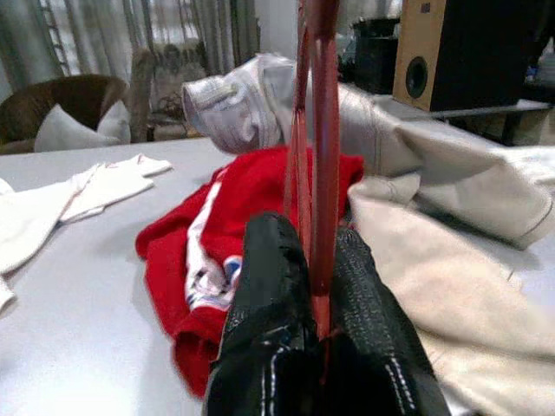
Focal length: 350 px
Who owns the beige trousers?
The photo can't show who owns them.
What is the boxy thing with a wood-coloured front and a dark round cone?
It looks like a loudspeaker.
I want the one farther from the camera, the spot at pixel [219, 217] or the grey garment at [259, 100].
the grey garment at [259, 100]
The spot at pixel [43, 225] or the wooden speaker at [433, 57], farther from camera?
The wooden speaker at [433, 57] is further.
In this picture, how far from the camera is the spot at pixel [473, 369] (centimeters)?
The camera is 23.4cm from the spot at pixel [473, 369].
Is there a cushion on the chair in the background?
Yes, a pale one.
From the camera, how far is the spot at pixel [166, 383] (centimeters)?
It's about 25.0cm away.
